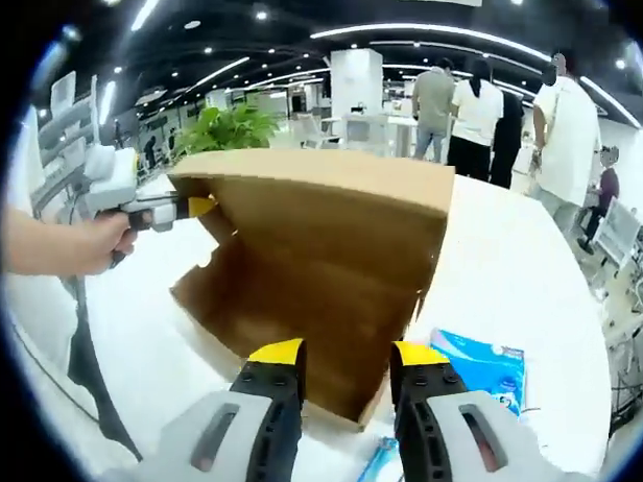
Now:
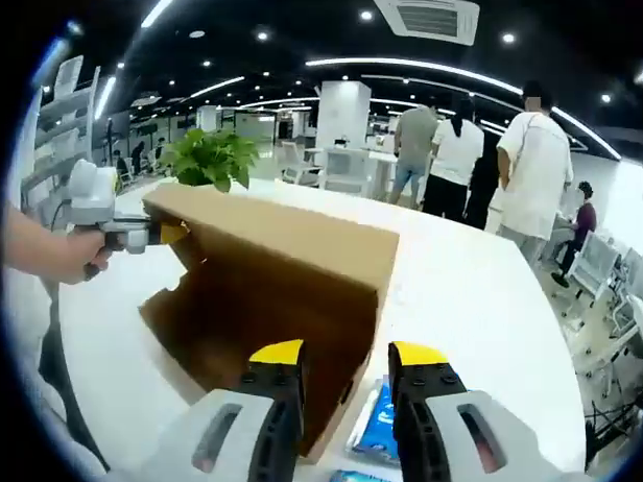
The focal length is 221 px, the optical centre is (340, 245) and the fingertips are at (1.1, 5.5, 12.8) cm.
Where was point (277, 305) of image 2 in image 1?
[315, 268]
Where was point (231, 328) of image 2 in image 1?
[267, 297]
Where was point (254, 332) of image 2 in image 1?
[292, 299]
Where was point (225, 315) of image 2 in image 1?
[262, 283]
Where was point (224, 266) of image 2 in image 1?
[257, 236]
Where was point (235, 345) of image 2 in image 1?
[273, 312]
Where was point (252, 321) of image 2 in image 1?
[289, 287]
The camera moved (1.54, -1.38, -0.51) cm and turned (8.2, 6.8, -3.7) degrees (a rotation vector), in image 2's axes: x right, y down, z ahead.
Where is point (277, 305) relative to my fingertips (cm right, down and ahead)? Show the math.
In image 1: (315, 268)
Lens distortion: small
Without the rotation = (315, 268) rotated by (-8.2, -6.8, 3.7) degrees = (284, 299)
Shift in x = 284 - 277 = 7 px, too small to triangulate
Depth by eye ~ 30.7 cm
Right of the camera ~ -9.4 cm
Down from the camera ~ 8.9 cm
From the fingertips = (right, down, depth) - fingertips = (-9.4, 8.9, 30.7) - (1.1, 5.5, 12.8) = (-10.5, 3.4, 17.9) cm
If I closed now, would that point be between the fingertips? no
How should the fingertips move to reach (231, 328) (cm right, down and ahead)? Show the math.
In image 1: (267, 297)
Lens distortion: too large to triangulate
Depth by eye ~ 28.9 cm
Right of the camera ~ -16.7 cm
Down from the camera ~ 12.7 cm
From the fingertips = (right, down, depth) - fingertips = (-16.7, 12.7, 28.9) - (1.1, 5.5, 12.8) = (-17.8, 7.2, 16.1) cm
If I closed now, would that point be between the fingertips? no
